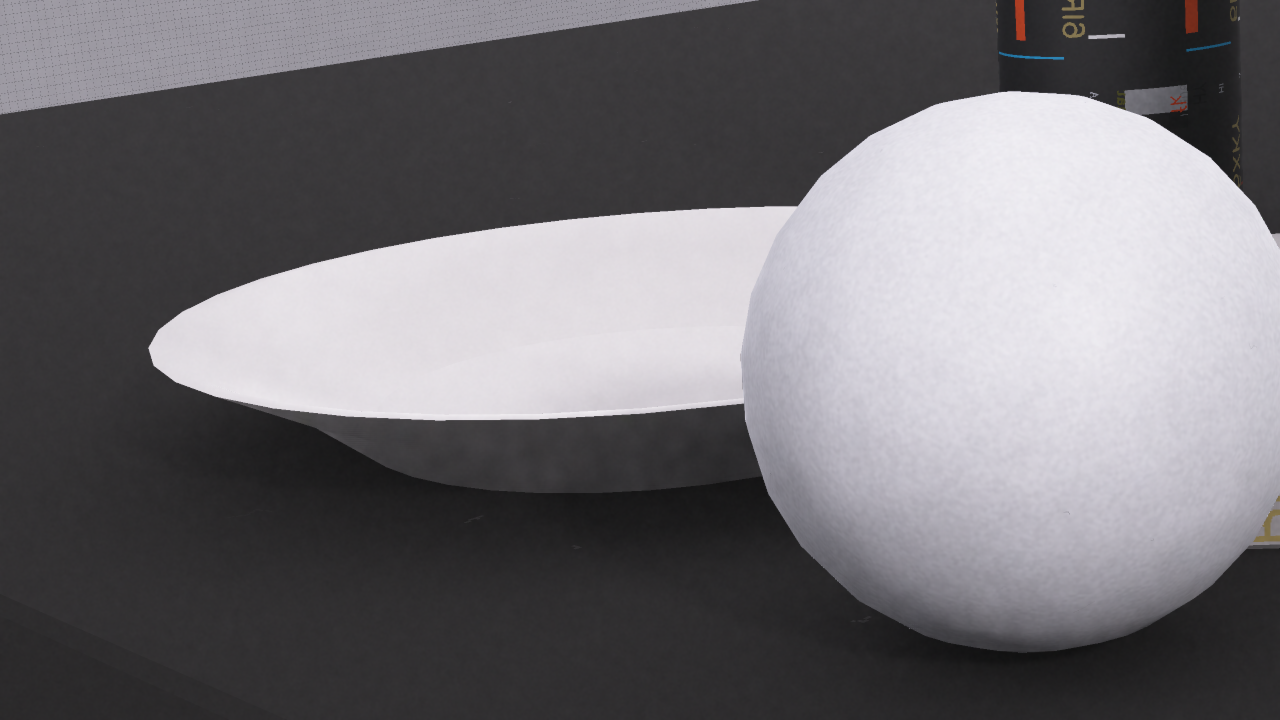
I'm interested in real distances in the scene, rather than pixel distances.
The point at (x=1085, y=265) and the point at (x=984, y=574) are four centimetres apart.
Of the two, the point at (x=492, y=314) and the point at (x=972, y=367), the one nearest the camera is the point at (x=972, y=367).
The camera is separated from the point at (x=984, y=574) by twenty-five centimetres.
